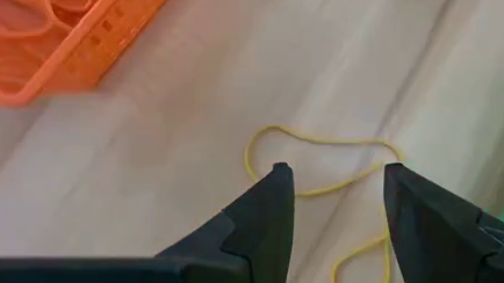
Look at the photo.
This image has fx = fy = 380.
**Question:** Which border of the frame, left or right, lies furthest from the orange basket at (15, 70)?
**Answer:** right

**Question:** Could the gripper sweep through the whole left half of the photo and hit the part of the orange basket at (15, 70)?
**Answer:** yes

